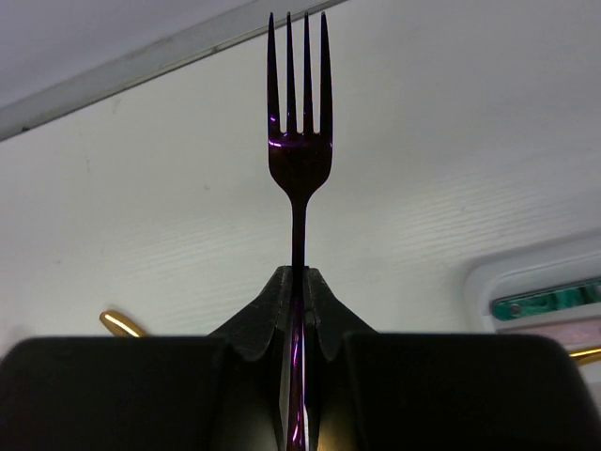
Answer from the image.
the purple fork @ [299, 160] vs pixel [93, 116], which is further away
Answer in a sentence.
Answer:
In terms of distance to the camera, between the purple fork @ [299, 160] and pixel [93, 116] the larger belongs to pixel [93, 116].
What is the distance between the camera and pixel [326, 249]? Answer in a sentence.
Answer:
The estimated depth of pixel [326, 249] from the camera is 247 mm.
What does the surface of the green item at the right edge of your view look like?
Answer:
It looks shiny, with lighter and darker green patches.
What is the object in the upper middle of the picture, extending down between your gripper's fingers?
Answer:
A purple fork
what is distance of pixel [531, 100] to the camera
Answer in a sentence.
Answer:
The scene depth at pixel [531, 100] is 220 mm.
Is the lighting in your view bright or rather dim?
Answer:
Rather dim
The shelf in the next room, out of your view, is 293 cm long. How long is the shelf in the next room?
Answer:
293 cm
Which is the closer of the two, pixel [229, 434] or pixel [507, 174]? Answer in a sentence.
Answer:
Measured from the camera, the closer of pixel [229, 434] and pixel [507, 174] is pixel [229, 434].
